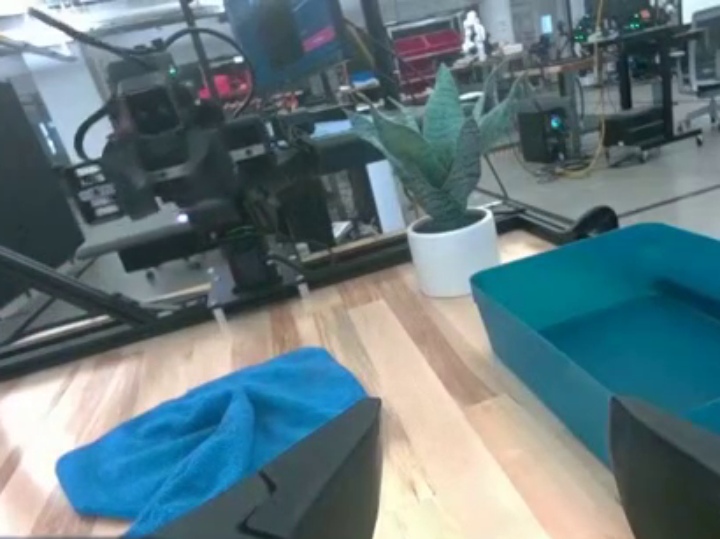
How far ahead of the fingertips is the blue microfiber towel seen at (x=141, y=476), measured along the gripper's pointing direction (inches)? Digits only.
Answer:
9.5
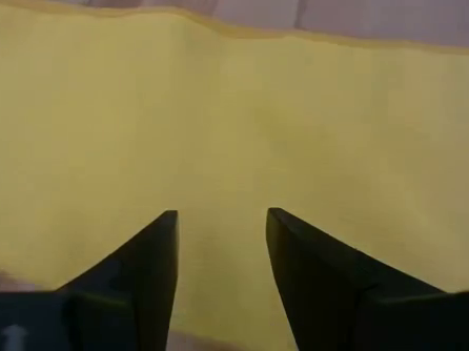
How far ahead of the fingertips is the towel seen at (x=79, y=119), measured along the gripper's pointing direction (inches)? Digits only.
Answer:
2.8
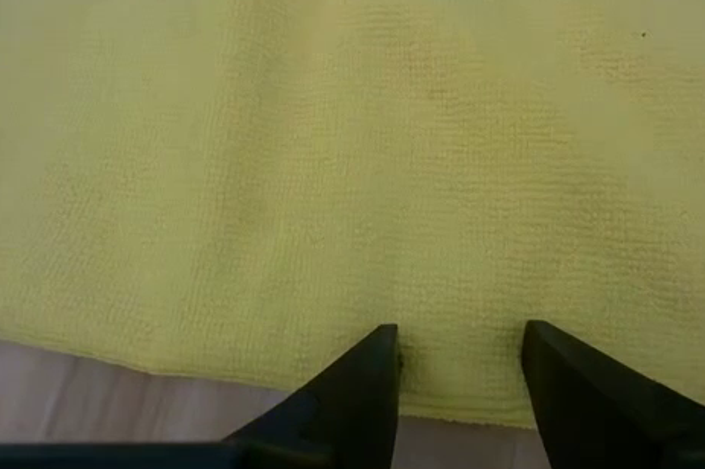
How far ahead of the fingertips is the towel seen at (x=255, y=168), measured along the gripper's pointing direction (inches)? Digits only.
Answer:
1.2
